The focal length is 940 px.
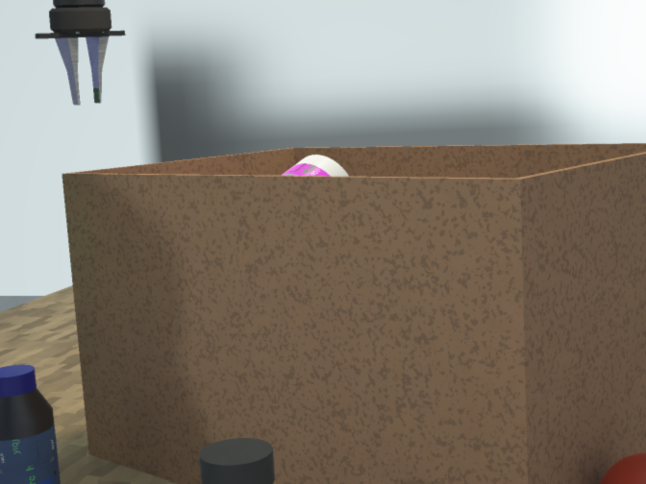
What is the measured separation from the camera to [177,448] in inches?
26.16

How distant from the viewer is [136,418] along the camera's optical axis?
68.9cm

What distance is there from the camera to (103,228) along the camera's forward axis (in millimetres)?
681

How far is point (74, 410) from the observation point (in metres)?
0.85

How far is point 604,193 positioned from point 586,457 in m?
0.15

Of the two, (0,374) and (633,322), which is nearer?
(633,322)

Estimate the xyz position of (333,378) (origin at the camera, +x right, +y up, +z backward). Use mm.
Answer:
(6, -81, -559)

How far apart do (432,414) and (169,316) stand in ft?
0.71

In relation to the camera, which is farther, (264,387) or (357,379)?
(264,387)

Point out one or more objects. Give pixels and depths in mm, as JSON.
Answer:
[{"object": "bottle", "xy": [17, 430], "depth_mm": 609}]

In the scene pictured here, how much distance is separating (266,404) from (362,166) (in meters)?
0.31

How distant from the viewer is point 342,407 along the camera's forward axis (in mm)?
558

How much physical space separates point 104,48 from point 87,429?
51.7 centimetres

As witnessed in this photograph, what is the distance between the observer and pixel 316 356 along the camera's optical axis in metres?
0.56

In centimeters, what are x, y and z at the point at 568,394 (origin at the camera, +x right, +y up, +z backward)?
(13.4, -8.3, -51.5)

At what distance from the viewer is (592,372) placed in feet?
1.76

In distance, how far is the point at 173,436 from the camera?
0.67m
